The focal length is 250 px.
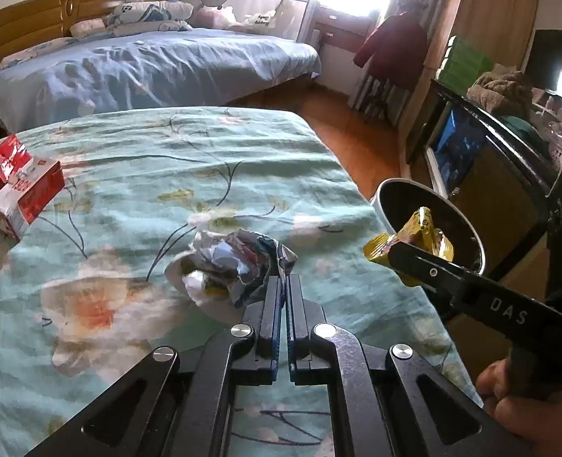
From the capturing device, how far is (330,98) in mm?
2248

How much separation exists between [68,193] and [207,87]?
60.3 centimetres

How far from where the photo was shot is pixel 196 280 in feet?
0.41

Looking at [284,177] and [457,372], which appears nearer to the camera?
[457,372]

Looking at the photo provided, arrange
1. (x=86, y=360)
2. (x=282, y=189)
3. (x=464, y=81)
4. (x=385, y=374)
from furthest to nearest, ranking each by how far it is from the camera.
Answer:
1. (x=464, y=81)
2. (x=282, y=189)
3. (x=86, y=360)
4. (x=385, y=374)

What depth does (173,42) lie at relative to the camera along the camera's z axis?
0.53 meters

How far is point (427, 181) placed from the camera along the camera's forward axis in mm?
879

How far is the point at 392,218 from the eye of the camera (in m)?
0.40

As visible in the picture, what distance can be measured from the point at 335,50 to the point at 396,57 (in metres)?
0.77

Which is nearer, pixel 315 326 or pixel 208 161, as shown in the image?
pixel 315 326

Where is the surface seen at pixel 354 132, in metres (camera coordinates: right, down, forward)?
(0.558, -0.724, 1.743)

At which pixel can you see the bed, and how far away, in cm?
[170,163], 23.9 cm

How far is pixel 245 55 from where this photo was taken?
0.77 meters

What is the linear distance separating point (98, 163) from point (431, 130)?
1.34 meters

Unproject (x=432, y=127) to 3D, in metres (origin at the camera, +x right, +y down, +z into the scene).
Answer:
(0.769, -0.500, 1.023)

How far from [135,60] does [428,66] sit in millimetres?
1897

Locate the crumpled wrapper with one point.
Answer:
(230, 268)

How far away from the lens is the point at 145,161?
0.764ft

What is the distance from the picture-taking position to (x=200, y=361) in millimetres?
63
